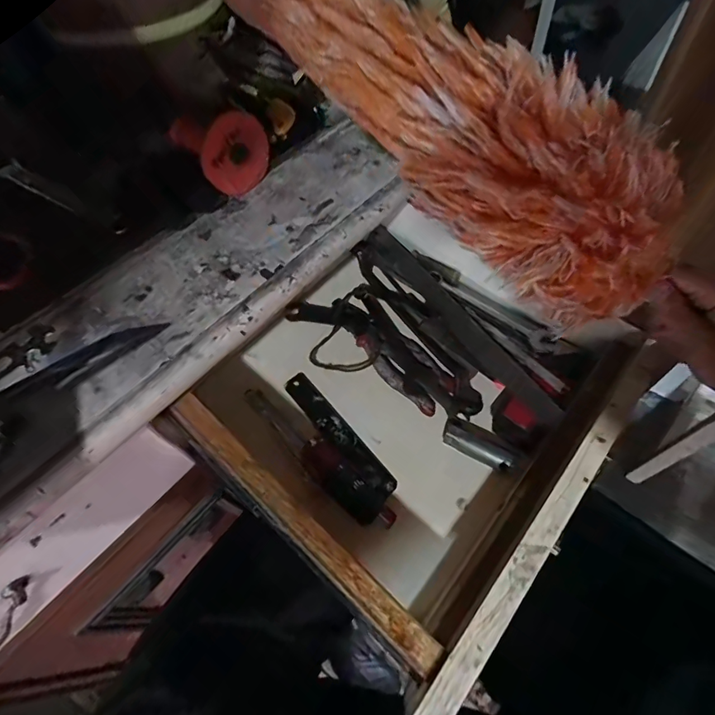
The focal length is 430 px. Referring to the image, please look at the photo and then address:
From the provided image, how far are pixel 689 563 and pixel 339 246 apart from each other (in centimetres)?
49.3

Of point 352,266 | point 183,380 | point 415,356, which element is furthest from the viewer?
point 352,266

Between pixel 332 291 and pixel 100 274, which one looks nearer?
pixel 100 274

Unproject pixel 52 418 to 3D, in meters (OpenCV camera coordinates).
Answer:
(-0.229, 0.044, 0.344)

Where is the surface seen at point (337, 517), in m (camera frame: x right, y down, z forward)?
(-0.017, 0.140, 0.401)

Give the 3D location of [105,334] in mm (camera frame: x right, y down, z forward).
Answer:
(-210, -20, 373)

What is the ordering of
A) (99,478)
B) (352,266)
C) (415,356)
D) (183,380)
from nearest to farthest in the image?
(183,380) → (99,478) → (415,356) → (352,266)

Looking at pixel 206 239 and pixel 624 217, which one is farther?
pixel 206 239

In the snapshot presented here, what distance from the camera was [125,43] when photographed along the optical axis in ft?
1.619

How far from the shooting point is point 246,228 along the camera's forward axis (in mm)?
419

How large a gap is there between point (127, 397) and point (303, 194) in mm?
248

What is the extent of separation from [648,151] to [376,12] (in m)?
0.176

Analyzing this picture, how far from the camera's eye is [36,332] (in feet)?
1.251

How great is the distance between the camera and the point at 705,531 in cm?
97.1

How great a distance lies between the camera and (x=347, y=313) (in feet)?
1.647

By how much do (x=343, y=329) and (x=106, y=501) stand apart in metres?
0.273

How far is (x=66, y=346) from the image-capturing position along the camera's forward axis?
1.213ft

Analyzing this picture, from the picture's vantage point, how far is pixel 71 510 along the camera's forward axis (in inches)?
14.98

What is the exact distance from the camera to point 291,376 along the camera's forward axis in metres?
0.486

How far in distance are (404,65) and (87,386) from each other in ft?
1.066

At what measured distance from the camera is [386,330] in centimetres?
48.5

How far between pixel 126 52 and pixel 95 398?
0.430 m

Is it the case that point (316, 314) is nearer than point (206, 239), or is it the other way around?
point (206, 239)
